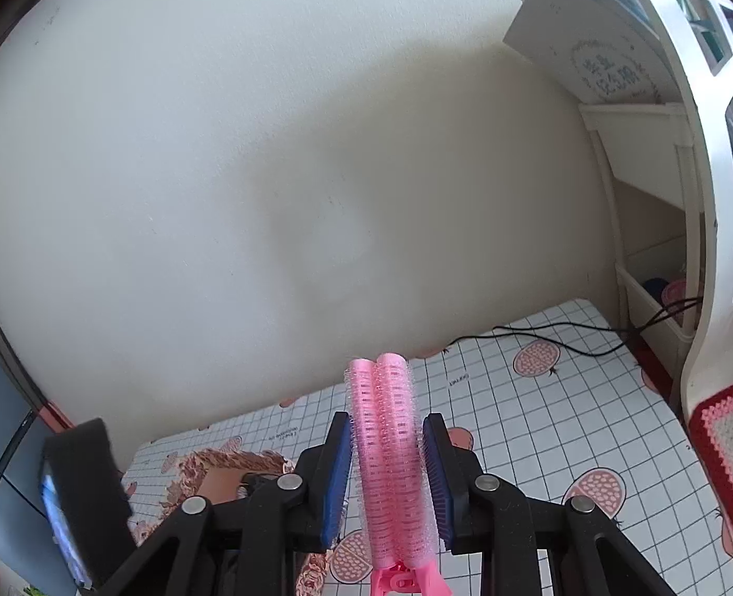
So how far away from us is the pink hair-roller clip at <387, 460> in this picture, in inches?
4.2 inches.
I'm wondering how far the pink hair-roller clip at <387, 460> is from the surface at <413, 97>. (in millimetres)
438 millimetres.
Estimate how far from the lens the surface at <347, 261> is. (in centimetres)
51.0 centimetres.
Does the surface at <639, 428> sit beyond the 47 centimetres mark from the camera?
No.
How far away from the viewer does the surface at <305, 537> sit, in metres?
0.059 metres.
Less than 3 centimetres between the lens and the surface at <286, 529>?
No.
